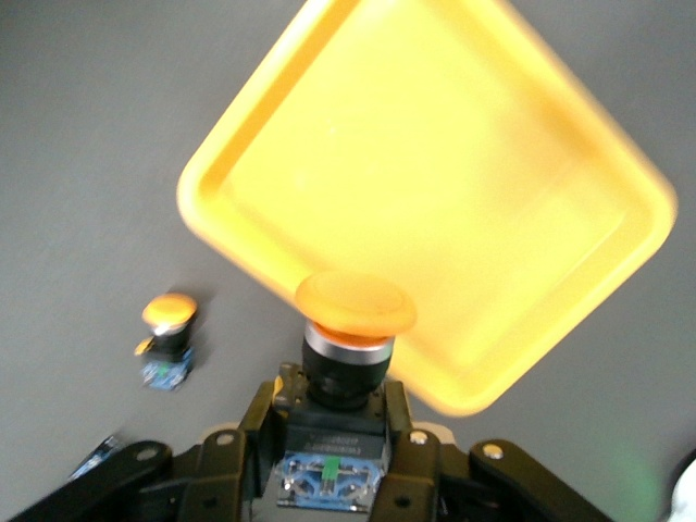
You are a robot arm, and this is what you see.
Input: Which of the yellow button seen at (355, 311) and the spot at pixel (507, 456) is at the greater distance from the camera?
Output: the yellow button seen at (355, 311)
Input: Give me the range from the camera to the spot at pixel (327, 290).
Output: 13.7 centimetres
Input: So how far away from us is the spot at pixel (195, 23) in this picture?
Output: 30.8 centimetres
